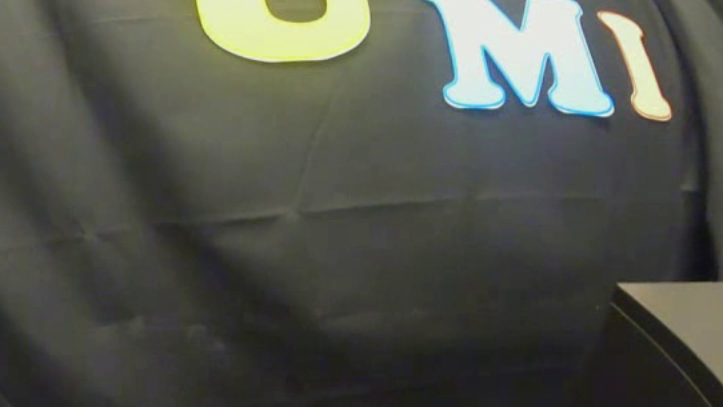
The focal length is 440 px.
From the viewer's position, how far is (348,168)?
69.8 centimetres

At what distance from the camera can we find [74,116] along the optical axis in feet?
1.749

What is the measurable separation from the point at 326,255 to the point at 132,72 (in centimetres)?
44.3

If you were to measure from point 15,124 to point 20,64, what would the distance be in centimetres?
11.4

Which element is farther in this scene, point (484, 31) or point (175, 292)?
point (484, 31)

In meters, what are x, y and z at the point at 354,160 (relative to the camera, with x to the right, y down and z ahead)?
(-0.009, -0.078, 0.699)

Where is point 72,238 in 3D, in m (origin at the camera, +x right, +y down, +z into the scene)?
(-0.417, 0.043, 0.538)

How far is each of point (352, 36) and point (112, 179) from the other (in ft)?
1.535

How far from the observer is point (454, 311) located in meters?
0.764

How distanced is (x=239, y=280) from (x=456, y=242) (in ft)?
1.240

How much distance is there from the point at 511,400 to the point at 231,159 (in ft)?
2.540

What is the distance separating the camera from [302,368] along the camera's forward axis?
70.7 centimetres

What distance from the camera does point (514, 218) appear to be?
769mm

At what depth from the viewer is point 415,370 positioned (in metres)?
0.761

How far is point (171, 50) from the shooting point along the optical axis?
23.36 inches

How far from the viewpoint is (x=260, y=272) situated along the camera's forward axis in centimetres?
65.9

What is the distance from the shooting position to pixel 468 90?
0.741 meters

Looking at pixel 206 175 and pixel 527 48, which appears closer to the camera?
pixel 206 175

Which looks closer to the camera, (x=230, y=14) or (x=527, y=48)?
(x=230, y=14)

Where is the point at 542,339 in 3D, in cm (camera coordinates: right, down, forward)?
(38.8, 27.9, 80.5)

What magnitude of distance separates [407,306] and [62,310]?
574 millimetres
